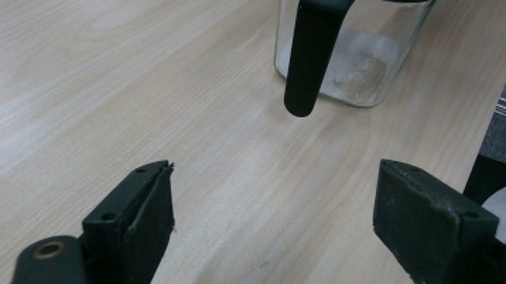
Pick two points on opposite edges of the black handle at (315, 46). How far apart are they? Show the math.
Actual size ≈ 1.8 cm
Endpoints: (292, 37), (332, 53)
Apparent size = √((332 - 292)² + (53 - 37)²) = 43 px
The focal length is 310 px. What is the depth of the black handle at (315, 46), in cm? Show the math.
Depth = focal length × actual size / apparent size = 310 × 1.8 / 43 = 13.0 cm
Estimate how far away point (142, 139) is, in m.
0.172
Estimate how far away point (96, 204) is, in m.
0.149
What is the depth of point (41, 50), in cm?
21.5
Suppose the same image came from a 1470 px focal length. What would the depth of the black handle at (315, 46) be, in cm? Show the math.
Depth = focal length × actual size / apparent size = 1470 × 1.8 / 43 = 61.5 cm
